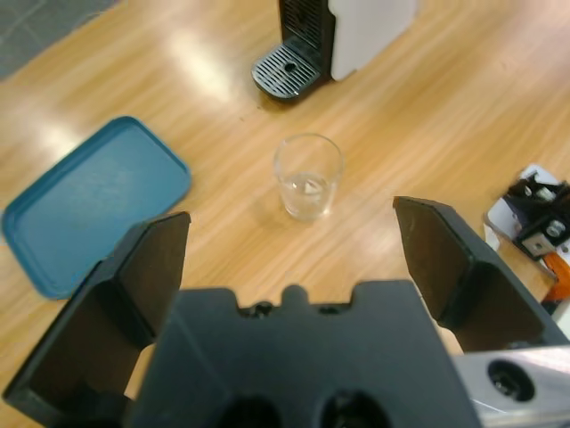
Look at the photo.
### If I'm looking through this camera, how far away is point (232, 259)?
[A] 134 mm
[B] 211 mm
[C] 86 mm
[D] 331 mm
D

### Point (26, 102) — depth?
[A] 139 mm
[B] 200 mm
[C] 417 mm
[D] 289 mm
C

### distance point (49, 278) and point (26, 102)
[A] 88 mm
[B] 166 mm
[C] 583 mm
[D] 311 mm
D

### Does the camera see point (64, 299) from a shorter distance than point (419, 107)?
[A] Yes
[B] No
A

